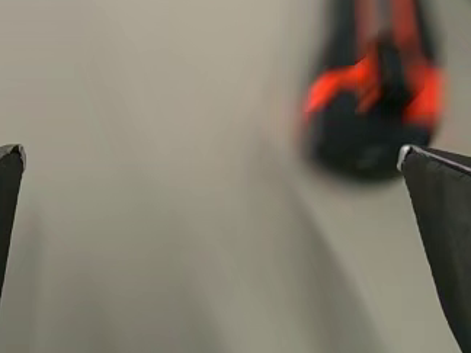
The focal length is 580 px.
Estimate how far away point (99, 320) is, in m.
0.12
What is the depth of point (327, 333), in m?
0.12
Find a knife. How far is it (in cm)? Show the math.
Position in the image: (371, 50)
Edge pixels: (326, 38), (436, 59)
Size in the image = √((436 − 326)² + (59 − 38)²) = 112 px
True size ≈ 3.2 cm
Distance from the camera = focal length × true size / size in the image = 580 × 3.2 / 112 = 16.6 cm
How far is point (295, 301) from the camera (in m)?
0.13
